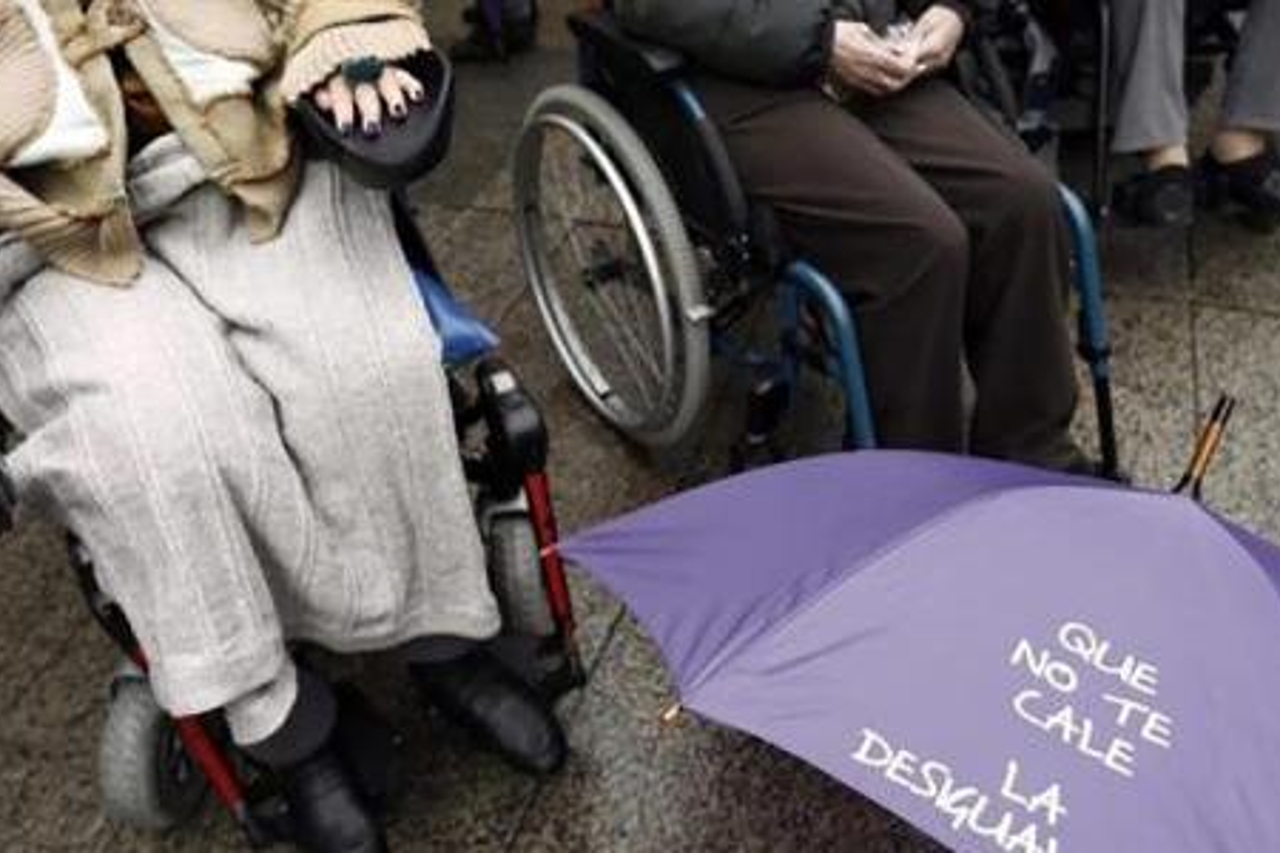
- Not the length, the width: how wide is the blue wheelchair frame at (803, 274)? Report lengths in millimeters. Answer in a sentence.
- Width-wise, the blue wheelchair frame at (803, 274) comes in at 482 mm.
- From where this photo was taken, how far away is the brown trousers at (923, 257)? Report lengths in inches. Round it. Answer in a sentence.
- The range from the camera to the brown trousers at (923, 257) is 83 in.
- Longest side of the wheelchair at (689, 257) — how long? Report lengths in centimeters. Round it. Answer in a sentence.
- Measured along its longest side, the wheelchair at (689, 257) is about 96 cm.
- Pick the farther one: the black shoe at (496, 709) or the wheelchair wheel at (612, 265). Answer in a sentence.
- Comparing the wheelchair wheel at (612, 265) and the black shoe at (496, 709), the more distant object is the wheelchair wheel.
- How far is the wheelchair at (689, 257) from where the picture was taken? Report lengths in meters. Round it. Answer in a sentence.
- Looking through the camera, the wheelchair at (689, 257) is about 2.22 m away.
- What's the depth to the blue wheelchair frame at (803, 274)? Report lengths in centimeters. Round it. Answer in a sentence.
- The distance from the camera to the blue wheelchair frame at (803, 274) is 216 cm.
